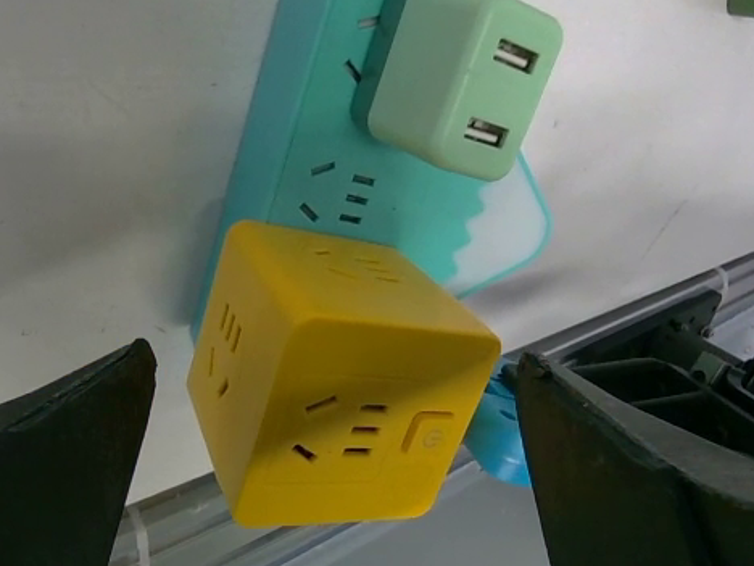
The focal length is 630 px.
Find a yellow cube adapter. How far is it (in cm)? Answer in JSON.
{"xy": [340, 371], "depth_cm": 14.4}
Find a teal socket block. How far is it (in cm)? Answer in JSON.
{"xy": [463, 57], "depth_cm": 13.7}
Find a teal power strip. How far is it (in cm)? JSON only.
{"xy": [308, 171], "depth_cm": 18.1}
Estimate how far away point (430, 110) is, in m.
0.14
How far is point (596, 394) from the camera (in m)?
0.12
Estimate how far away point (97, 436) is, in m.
0.12
